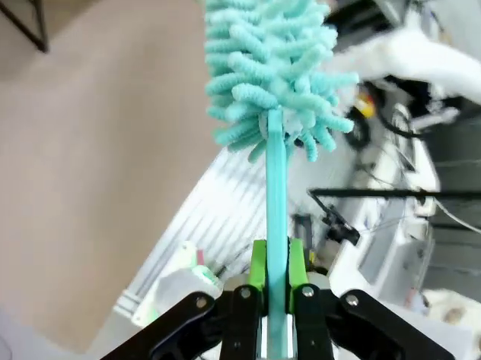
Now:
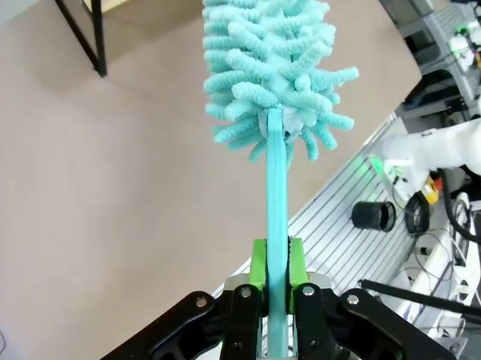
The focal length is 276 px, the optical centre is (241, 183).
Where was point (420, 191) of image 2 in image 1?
[354, 107]
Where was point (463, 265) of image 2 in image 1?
[413, 170]
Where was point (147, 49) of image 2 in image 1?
[79, 22]
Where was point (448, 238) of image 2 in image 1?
[391, 145]
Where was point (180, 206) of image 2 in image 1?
[130, 144]
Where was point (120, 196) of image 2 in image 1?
[78, 147]
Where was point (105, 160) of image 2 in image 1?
[59, 121]
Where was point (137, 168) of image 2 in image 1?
[87, 121]
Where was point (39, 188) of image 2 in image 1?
[8, 160]
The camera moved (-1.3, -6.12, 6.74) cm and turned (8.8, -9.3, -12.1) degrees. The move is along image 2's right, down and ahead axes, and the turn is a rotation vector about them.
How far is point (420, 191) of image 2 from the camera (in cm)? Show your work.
In image 1: (354, 107)
Lens distortion: too large to triangulate
Depth: about 83.1 cm
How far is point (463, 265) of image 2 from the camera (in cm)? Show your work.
In image 1: (413, 170)
Lens distortion: too large to triangulate
Depth: about 82.1 cm
